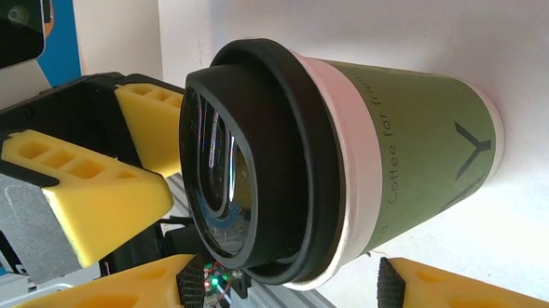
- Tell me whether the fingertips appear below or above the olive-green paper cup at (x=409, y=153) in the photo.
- Below
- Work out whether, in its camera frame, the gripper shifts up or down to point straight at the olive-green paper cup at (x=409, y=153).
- Up
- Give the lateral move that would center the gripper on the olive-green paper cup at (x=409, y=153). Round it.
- Right: 4 cm
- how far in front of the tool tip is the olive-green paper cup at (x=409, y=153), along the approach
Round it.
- 3 cm
